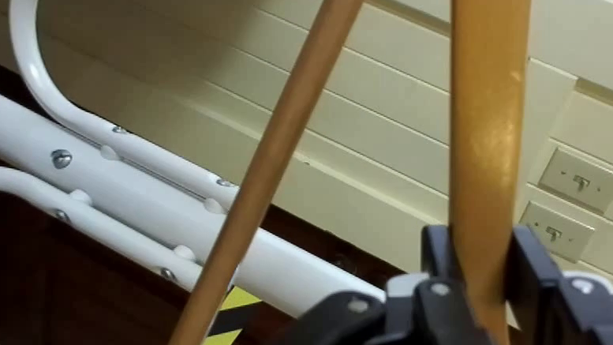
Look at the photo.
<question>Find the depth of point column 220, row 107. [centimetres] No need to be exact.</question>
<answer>114 centimetres</answer>
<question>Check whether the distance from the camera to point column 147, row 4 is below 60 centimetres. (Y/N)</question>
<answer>N</answer>
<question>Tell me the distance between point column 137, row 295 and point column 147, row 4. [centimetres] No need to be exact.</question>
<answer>66 centimetres</answer>
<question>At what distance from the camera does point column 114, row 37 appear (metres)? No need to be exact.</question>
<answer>1.21 metres</answer>
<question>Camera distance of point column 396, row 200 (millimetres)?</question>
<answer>1032 millimetres</answer>
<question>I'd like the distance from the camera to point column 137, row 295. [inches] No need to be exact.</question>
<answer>55 inches</answer>
